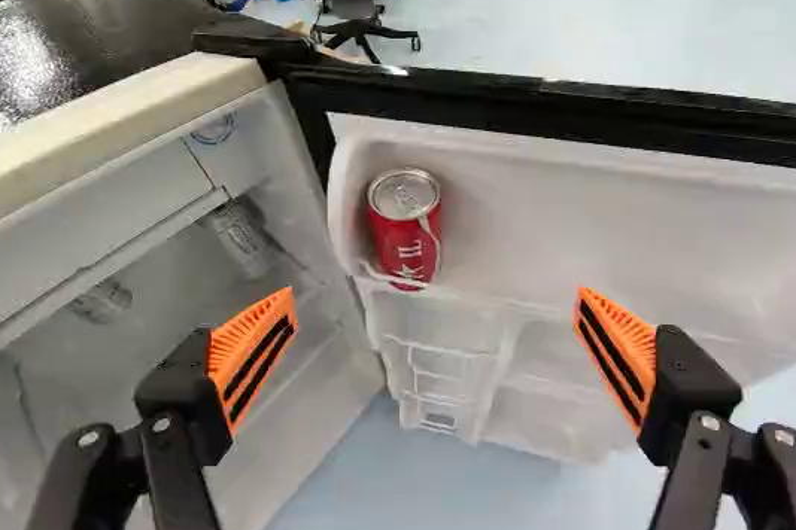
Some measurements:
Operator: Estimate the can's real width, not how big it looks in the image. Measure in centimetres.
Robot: 5.4 cm
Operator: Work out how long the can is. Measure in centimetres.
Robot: 10.1 cm
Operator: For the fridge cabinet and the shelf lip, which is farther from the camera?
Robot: The shelf lip
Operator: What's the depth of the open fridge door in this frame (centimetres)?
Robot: 21.9 cm
